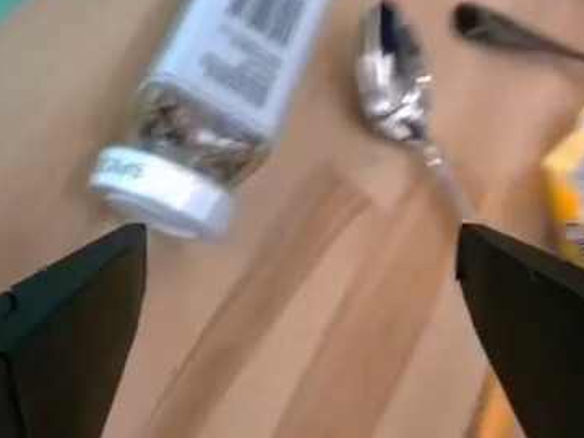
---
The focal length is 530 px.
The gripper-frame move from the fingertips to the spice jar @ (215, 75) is two centimetres left, two centimetres up and six centimetres forward.
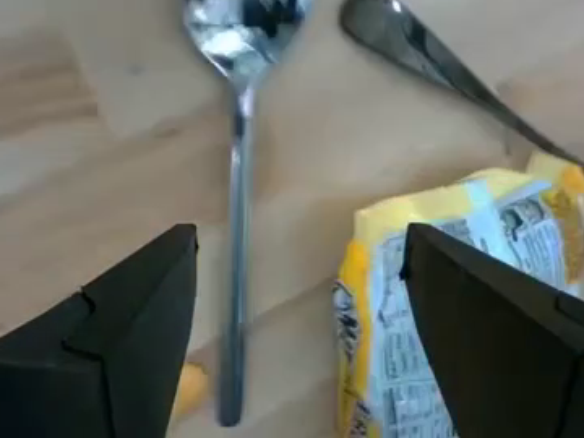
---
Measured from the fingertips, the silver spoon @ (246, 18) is eight centimetres away.
